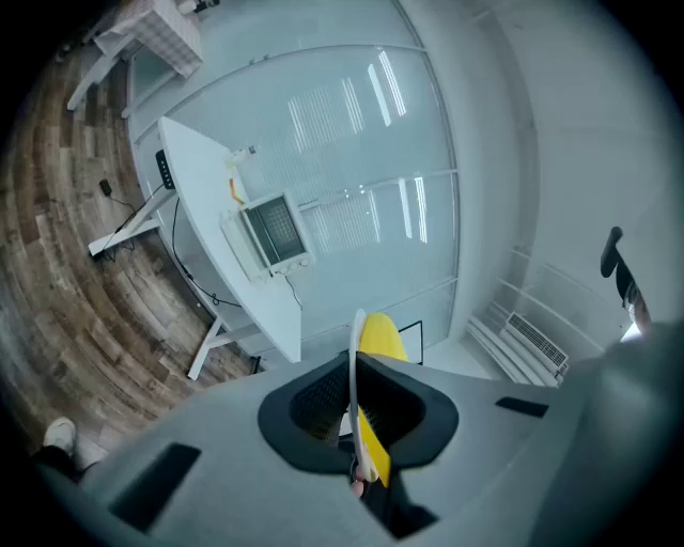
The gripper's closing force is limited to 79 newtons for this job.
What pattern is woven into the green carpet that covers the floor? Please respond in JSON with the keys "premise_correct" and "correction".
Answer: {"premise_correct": false, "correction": "The floor is not covered in green carpet; it has a brown, wood-look plank surface."}
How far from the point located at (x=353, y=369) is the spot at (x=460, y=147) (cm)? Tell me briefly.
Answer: That's roughly 171.3 centimeters.
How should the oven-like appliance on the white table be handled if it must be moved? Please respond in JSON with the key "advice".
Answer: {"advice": "Ensure that it is switched off, unplugged and cool, then support it from beneath on both sides and keep its cord clear."}
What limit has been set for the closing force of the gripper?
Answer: The closing force is limited to 79 newtons.
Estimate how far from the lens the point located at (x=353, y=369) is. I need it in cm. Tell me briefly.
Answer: Approximately 9.6 centimeters.
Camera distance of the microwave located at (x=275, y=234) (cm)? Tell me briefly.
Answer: About 83.9 centimeters.
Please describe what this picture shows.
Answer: A rotated wide-angle view shows a gripper with a yellow object at its opening, in a room where a white table holding an oven-like appliance stands beside large glass panels.
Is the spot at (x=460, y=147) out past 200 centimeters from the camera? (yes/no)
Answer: No.
